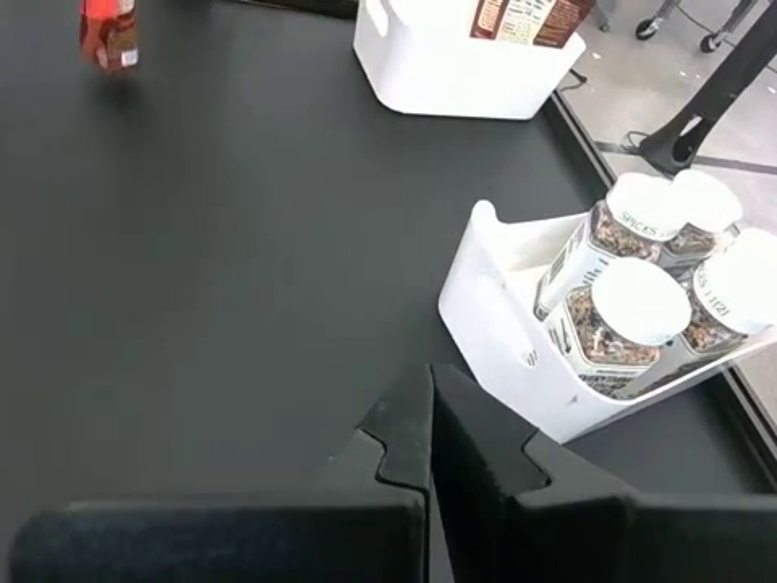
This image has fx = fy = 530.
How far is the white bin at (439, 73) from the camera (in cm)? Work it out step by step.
True size ≈ 20.6 cm
Edge pixels: (356, 53), (571, 64)
Apparent size = √((571 − 356)² + (64 − 53)²) = 215 px
Distance from the camera = focal length × true size ÷ apparent size = 530 × 20.6 ÷ 215 = 50.8 cm
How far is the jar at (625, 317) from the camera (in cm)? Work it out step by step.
True size ≈ 6.4 cm
Edge pixels: (569, 361), (674, 280)
Apparent size = √((674 − 569)² + (361 − 280)²) = 133 px
Distance from the camera = focal length × true size ÷ apparent size = 530 × 6.4 ÷ 133 = 25.5 cm
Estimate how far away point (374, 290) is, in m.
0.352
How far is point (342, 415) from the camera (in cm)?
29.3
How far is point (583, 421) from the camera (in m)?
0.271
